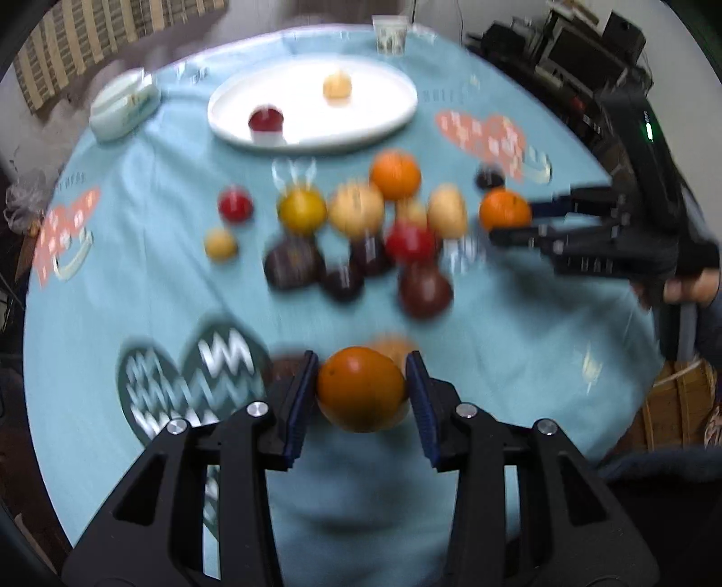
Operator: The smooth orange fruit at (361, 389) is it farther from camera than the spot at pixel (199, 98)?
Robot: no
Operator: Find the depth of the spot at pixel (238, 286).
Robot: 19.1 cm
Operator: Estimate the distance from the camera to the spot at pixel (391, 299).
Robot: 19.8 cm
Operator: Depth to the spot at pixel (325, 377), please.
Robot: 10.5 cm
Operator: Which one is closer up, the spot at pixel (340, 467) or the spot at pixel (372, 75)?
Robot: the spot at pixel (340, 467)
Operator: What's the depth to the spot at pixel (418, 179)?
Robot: 21.7 cm
